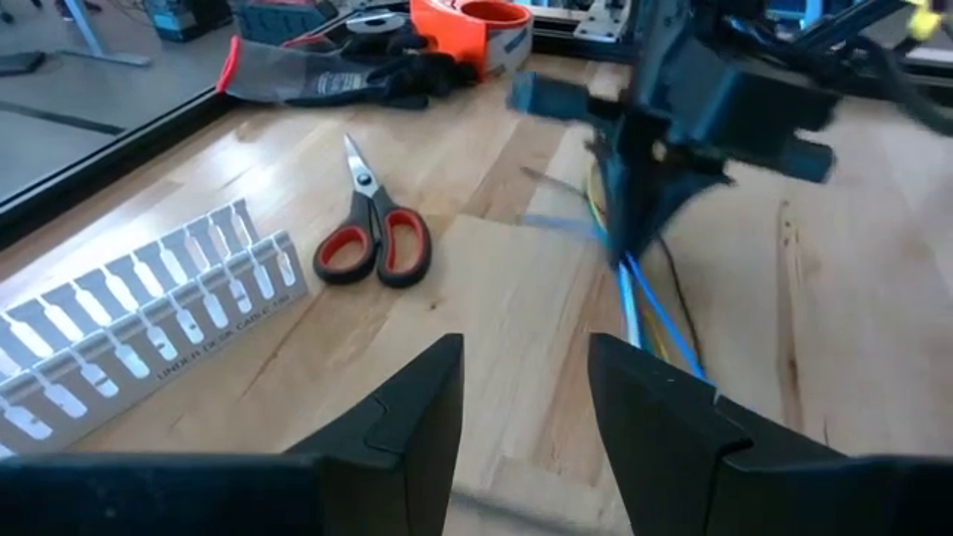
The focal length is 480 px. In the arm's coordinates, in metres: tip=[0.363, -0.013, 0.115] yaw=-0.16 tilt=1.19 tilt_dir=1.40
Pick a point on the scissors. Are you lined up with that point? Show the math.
Scissors: pixel (375, 210)
Going straight down, the gripper lands: below the picture
Offset right in the picture: about -0.082 m
Offset up in the picture: about 0.215 m
Picture right, in the arm's axes = (cos(yaw), sin(yaw)) = (cos(-0.16), sin(-0.16)) = (0.987, -0.159)
Picture up, in the arm's axes = (-sin(yaw), cos(yaw)) = (0.159, 0.987)
Move = offset right * picture right + offset up * picture up = -0.082 * (0.987, -0.159) + 0.215 * (0.159, 0.987) = (-0.047, 0.225) m
Target = tip + move = (0.363, -0.013) + (-0.047, 0.225) = (0.316, 0.212) m
Distance to move = sqrt((-0.047)^2 + 0.225^2) = 0.230 m
Lined up (within 0.02 m)? 0.230 >= 0.02, so no
